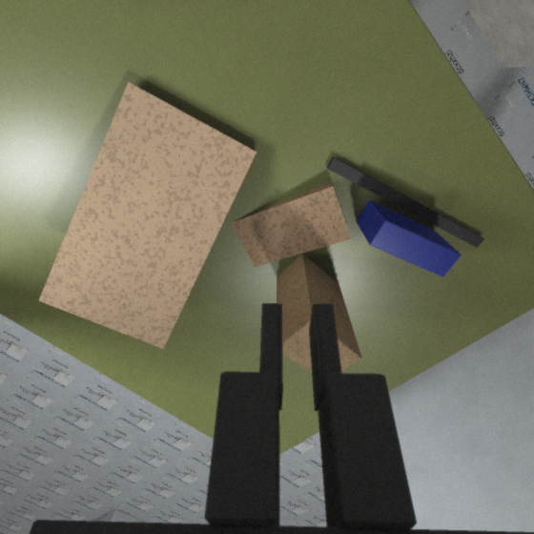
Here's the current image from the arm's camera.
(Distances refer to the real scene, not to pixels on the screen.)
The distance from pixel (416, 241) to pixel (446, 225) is 7.0 cm.
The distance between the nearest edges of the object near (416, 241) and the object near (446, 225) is 0.5 cm.
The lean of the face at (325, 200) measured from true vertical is 80 deg.
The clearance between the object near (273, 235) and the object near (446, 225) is 1.0 cm.
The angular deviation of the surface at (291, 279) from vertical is 0 deg.
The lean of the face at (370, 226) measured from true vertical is 0 deg.
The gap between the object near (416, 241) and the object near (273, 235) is 1.1 cm.
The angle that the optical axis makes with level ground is 61 deg.
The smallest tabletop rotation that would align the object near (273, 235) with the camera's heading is 63 deg.
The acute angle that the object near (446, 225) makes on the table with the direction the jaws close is 26 deg.
